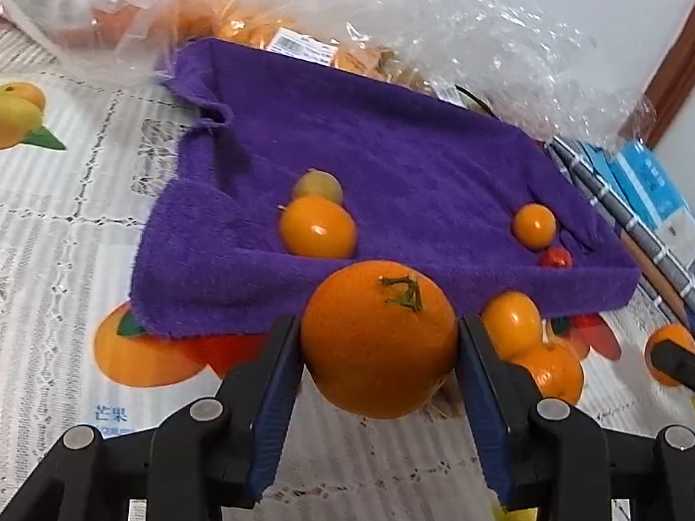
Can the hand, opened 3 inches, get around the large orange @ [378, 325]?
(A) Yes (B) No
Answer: (A)
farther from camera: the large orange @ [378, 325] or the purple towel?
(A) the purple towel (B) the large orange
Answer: (A)
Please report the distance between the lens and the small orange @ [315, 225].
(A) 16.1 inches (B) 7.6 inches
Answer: (B)
